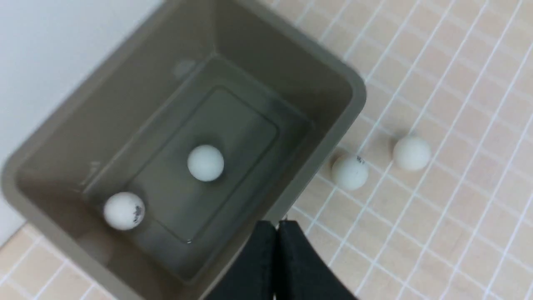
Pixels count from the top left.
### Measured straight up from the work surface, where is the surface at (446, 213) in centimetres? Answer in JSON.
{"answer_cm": 0.0}

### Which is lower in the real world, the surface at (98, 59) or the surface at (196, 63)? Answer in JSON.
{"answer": "surface at (196, 63)"}

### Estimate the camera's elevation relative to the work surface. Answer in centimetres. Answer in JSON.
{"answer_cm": 42.9}

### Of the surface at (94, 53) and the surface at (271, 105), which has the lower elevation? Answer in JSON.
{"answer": "surface at (271, 105)"}

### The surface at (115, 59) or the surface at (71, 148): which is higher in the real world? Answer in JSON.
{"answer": "surface at (115, 59)"}

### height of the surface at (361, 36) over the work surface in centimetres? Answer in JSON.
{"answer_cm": 0.0}

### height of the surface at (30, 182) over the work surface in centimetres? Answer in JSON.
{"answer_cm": 9.0}

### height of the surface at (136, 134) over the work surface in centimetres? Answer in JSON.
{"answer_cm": 1.7}

